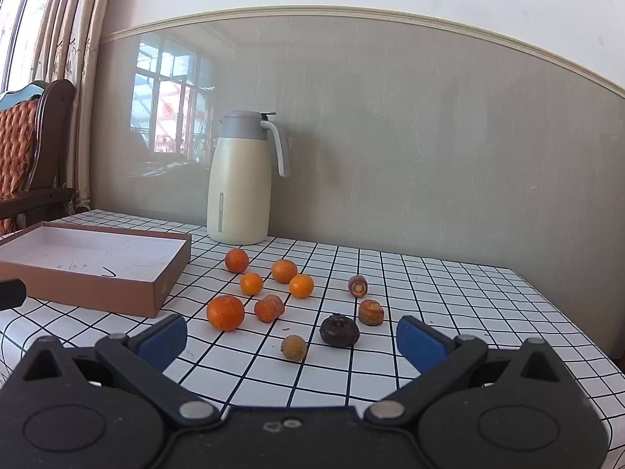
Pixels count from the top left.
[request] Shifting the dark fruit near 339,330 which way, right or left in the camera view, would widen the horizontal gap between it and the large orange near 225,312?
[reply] right
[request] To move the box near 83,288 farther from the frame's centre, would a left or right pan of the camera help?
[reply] right
